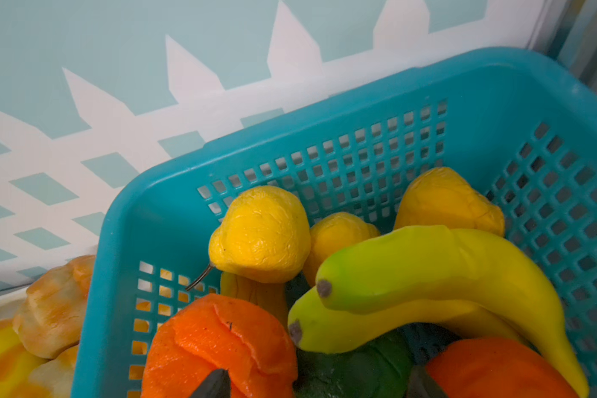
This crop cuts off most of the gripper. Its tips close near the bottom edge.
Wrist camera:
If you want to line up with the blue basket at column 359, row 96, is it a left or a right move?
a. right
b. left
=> a
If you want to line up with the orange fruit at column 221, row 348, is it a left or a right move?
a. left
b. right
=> a
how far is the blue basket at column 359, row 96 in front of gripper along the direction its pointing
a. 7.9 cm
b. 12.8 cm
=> b
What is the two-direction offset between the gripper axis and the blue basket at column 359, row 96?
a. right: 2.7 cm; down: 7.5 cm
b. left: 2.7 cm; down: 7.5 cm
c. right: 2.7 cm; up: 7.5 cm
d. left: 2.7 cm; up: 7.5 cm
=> c
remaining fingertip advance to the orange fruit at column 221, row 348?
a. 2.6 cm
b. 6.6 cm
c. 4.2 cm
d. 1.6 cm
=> a
